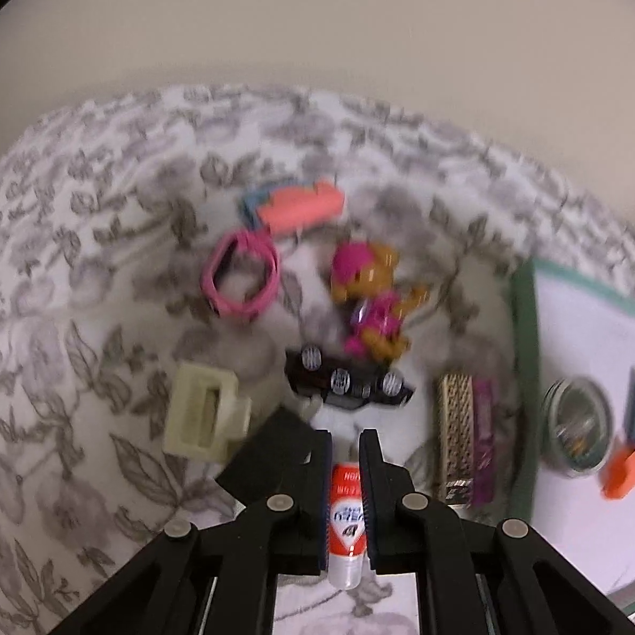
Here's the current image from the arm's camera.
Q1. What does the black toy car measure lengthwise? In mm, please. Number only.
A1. 68

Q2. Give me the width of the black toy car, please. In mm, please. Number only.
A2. 26

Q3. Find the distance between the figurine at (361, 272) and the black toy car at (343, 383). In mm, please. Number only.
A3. 66

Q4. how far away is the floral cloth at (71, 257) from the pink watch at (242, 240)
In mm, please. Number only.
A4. 170

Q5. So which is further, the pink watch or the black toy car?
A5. pink watch

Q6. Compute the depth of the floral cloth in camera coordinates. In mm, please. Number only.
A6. 206

